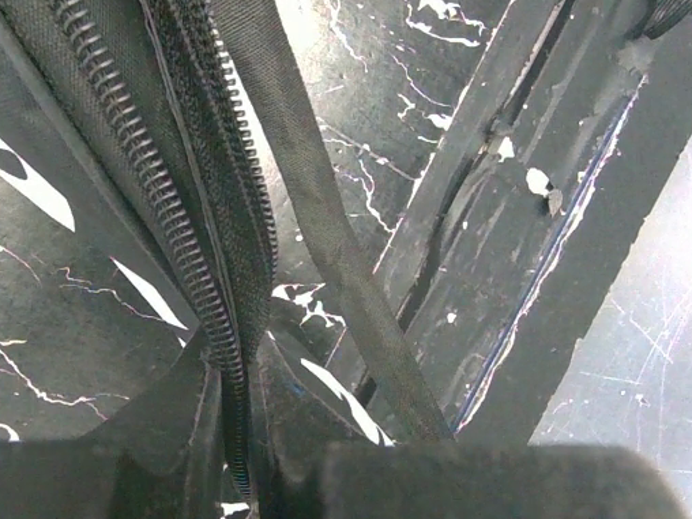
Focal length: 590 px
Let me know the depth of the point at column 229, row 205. Around 10.5 cm.
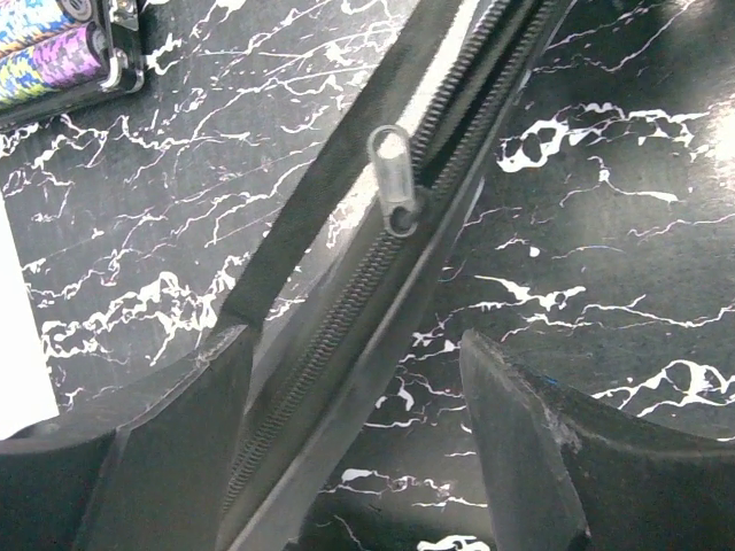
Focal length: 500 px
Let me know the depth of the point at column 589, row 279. Around 29.3 cm.
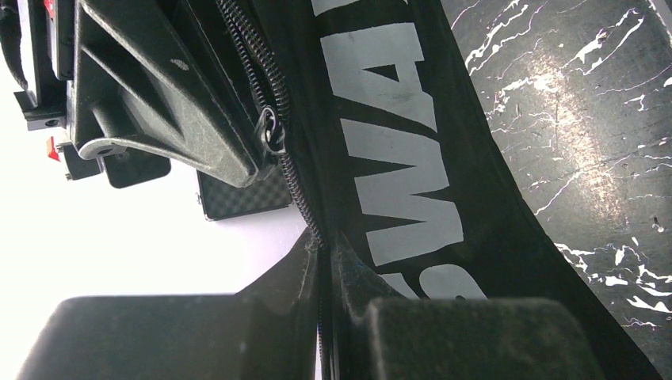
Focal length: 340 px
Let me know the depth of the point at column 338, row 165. Around 14.4 cm.
